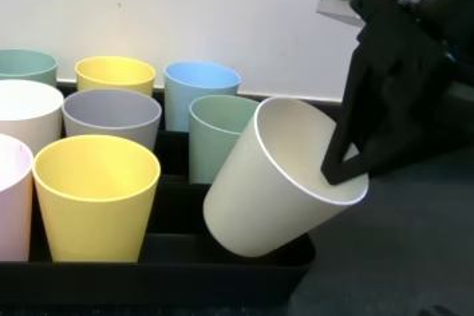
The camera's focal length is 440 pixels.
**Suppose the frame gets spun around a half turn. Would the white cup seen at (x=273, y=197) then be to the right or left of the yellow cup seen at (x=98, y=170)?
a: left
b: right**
a

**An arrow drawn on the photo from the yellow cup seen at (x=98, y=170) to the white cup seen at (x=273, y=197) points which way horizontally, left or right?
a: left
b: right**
b

